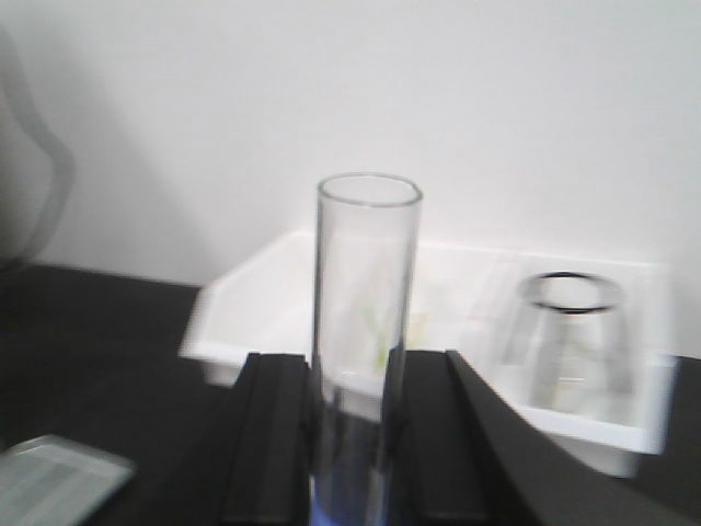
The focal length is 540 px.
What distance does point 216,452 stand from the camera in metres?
0.083

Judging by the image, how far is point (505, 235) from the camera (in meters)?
0.670

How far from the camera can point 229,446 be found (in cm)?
8.4

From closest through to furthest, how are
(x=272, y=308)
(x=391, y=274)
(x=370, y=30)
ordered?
(x=391, y=274)
(x=370, y=30)
(x=272, y=308)

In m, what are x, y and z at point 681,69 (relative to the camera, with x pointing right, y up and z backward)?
(0.322, 0.174, -0.532)

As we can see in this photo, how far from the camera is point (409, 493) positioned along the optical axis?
80 millimetres

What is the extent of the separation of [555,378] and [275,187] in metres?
0.463

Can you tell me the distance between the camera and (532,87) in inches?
23.49

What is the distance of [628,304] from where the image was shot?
0.605 meters

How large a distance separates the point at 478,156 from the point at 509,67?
104mm

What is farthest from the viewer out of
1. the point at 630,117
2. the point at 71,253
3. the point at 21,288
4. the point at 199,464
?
the point at 71,253

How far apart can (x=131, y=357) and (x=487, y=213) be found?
51.0 centimetres

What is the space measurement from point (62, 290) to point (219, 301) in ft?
1.600

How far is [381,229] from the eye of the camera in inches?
4.04

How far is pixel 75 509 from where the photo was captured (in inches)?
19.57

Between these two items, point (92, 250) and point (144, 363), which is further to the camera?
point (92, 250)

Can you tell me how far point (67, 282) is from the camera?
100.5cm

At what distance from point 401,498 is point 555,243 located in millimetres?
609

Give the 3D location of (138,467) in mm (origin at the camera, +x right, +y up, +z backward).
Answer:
(-211, -219, -547)

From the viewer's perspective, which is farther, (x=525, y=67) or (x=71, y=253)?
(x=71, y=253)

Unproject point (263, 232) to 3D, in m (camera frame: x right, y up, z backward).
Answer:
(-0.134, 0.023, -0.838)

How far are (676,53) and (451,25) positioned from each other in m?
0.226

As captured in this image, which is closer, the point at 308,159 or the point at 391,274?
the point at 391,274
